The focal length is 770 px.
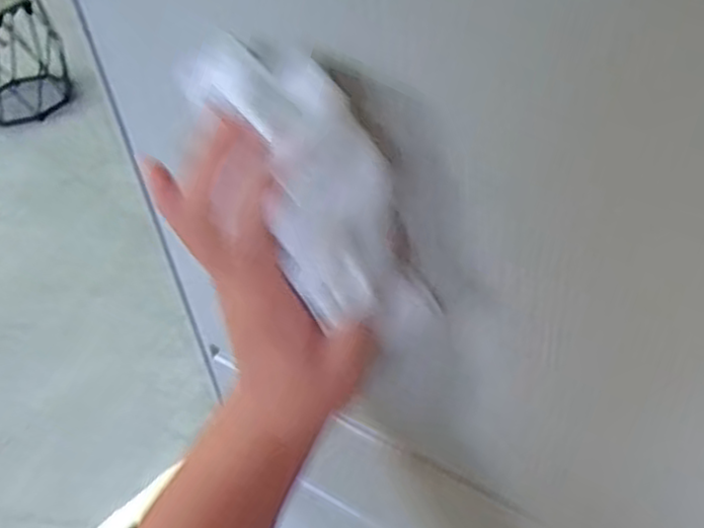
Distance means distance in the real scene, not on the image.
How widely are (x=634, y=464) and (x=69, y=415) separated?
170.1 cm

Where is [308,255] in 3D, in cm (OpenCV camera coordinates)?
(-1.6, -0.3, 28.9)

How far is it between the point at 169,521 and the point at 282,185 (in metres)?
0.179

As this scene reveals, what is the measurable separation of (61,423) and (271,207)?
66.96 inches

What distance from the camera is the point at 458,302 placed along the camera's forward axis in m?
0.317

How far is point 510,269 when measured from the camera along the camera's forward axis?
0.289 metres

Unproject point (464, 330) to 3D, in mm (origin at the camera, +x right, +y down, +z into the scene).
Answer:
(48, 28, 328)

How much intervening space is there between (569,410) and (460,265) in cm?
8.4

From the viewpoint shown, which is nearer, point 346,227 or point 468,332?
point 346,227

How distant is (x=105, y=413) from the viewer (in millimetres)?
1812

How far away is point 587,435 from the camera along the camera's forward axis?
0.330m

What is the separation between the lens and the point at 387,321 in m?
0.337

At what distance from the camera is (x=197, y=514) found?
0.362 m

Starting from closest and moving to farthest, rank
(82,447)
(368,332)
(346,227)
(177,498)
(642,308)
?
(642,308), (346,227), (368,332), (177,498), (82,447)

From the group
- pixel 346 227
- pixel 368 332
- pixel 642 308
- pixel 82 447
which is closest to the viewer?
pixel 642 308

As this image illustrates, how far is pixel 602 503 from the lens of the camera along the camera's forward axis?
358 mm

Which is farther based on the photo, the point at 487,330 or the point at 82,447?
the point at 82,447

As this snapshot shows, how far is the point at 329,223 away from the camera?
0.282 meters

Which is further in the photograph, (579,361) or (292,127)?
(579,361)

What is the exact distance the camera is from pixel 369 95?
27.2 cm

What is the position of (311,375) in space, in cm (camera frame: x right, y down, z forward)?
(-1.7, 4.7, 32.9)

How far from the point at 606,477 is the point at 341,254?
0.162 m

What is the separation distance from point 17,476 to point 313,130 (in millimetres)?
1689
